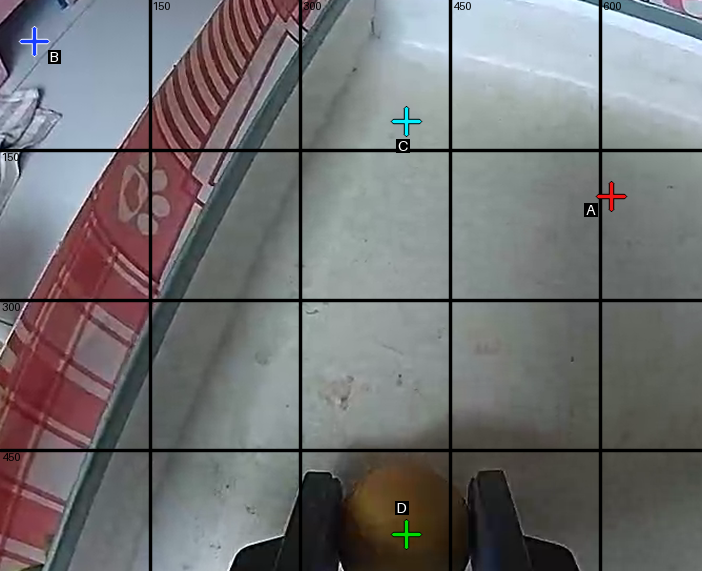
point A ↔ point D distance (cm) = 11
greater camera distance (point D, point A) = point A
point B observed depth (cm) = 116
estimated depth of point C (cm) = 19
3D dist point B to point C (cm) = 128
